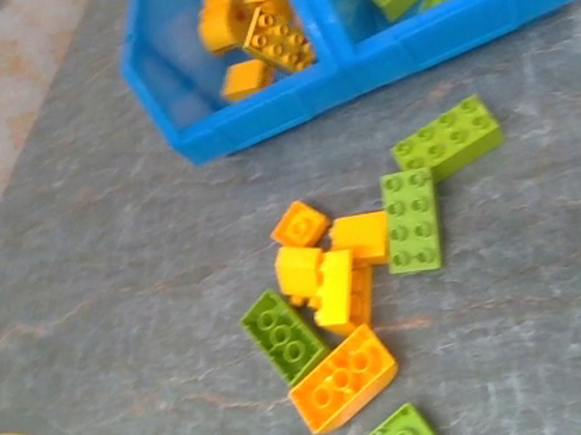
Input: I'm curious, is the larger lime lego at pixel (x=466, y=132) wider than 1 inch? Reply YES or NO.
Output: YES
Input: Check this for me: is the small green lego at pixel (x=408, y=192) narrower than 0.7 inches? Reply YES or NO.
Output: NO
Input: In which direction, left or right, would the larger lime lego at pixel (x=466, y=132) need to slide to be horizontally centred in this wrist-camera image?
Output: left
